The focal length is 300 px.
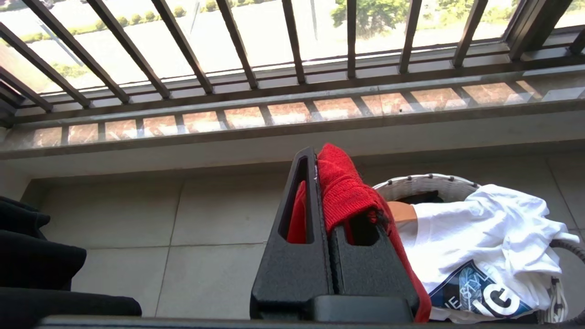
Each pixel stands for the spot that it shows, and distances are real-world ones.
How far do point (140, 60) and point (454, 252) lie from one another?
2.614 ft

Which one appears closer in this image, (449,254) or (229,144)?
(449,254)

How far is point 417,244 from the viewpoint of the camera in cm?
54.7

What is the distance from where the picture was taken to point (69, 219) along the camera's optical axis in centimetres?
109.5

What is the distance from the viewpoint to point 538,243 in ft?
1.513

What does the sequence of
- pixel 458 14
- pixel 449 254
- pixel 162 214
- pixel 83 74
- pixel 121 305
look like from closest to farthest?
pixel 121 305, pixel 449 254, pixel 458 14, pixel 83 74, pixel 162 214

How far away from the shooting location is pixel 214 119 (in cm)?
83.6

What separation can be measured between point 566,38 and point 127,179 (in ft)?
4.529

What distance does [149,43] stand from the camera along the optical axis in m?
0.710

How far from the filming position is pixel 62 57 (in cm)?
75.9

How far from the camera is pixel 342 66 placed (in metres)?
0.767

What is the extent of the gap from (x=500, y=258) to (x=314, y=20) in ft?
1.928

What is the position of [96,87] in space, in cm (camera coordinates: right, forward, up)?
(-57.7, 86.5, 23.9)

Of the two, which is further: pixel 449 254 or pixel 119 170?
pixel 119 170

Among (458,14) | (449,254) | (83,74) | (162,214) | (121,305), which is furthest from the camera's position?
(162,214)

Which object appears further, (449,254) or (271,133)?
(271,133)

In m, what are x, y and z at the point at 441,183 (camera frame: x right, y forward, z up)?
(0.296, 0.590, -0.029)

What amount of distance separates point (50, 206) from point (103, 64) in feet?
2.343

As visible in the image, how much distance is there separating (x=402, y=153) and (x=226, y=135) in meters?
0.538

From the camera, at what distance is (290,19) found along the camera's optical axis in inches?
24.18

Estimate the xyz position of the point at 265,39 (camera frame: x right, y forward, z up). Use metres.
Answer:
(-0.065, 0.708, 0.309)

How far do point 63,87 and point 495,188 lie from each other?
107.7 centimetres

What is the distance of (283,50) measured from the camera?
2.421 feet
